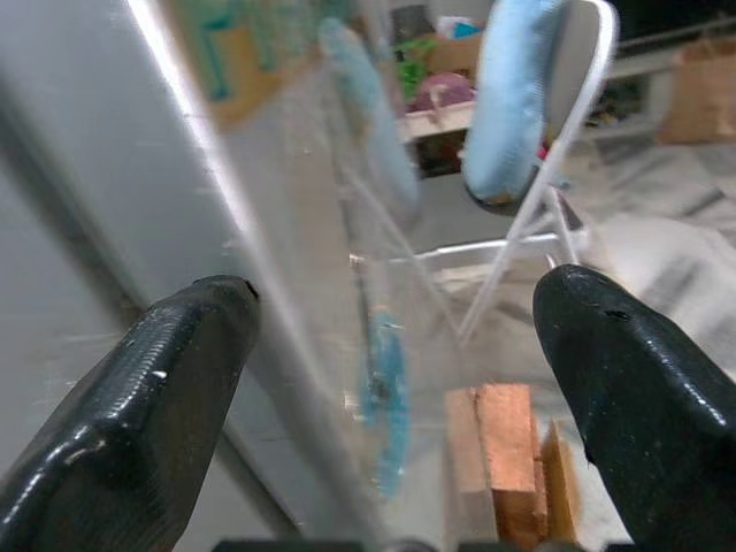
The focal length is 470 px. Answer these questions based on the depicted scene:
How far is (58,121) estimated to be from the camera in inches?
3.30

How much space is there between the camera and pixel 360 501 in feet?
0.45

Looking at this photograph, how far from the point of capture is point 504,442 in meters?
0.78

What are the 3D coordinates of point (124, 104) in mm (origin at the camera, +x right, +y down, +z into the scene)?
(-42, -29, 81)

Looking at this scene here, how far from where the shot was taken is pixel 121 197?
0.09 meters

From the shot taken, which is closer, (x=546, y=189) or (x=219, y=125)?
(x=219, y=125)

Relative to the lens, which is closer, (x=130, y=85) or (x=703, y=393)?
(x=703, y=393)

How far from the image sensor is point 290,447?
12.4cm

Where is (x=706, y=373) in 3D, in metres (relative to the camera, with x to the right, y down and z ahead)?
(0.044, 0.013, 0.061)

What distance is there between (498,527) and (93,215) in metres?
0.84

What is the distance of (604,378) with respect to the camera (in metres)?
0.08

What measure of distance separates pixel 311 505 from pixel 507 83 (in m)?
0.88

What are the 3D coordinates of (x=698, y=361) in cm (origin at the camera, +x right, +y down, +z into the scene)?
(4.4, 1.2, 6.3)

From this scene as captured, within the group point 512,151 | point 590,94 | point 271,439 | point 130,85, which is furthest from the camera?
point 512,151

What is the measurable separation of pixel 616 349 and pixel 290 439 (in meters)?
0.08

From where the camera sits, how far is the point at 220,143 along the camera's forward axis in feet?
0.29

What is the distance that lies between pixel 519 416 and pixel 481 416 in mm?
64

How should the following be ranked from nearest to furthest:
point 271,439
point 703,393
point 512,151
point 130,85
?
point 703,393
point 130,85
point 271,439
point 512,151

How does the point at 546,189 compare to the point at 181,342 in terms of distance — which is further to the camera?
the point at 546,189

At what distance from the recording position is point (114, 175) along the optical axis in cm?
8.8

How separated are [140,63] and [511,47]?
91.6 centimetres

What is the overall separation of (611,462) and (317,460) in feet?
0.25

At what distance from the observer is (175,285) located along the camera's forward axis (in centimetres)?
10.0
